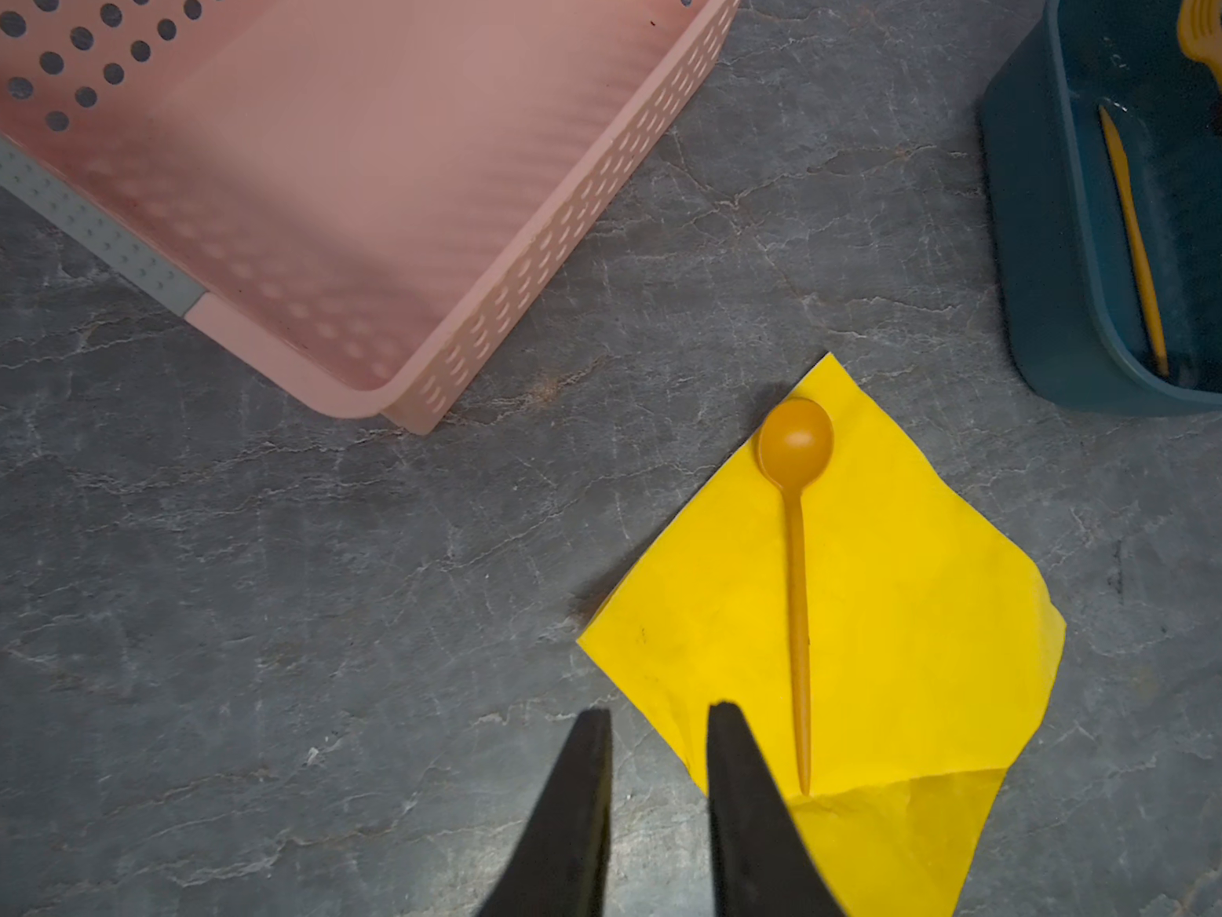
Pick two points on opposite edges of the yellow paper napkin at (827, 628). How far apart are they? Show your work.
True span ≈ 20.3 cm
Opposite edges: (690, 501), (1000, 788)
Span in pixels = √((1000 - 690)² + (788 - 501)²) = 422 px
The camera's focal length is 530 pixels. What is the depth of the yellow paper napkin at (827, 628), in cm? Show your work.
Depth = focal length × true span / span in pixels = 530 × 20.3 / 422 = 25.5 cm
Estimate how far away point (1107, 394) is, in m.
0.283
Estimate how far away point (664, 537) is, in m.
0.262
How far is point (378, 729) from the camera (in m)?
0.225
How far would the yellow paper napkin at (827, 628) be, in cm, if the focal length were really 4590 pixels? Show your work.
Depth = focal length × true span / span in pixels = 4590 × 20.3 / 422 = 220.8 cm
